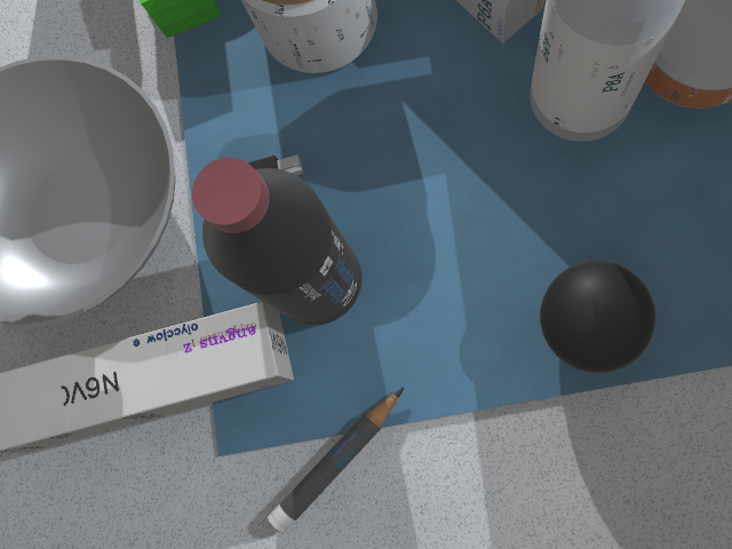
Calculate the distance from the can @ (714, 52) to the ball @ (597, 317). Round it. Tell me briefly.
Close to 8 inches.
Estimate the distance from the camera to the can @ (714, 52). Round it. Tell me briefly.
Estimated at 17 inches.
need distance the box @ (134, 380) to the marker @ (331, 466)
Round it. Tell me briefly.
Looks like 5 inches.
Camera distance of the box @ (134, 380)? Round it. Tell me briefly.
Roughly 17 inches.
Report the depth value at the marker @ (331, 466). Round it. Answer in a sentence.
I'd say 17 inches.
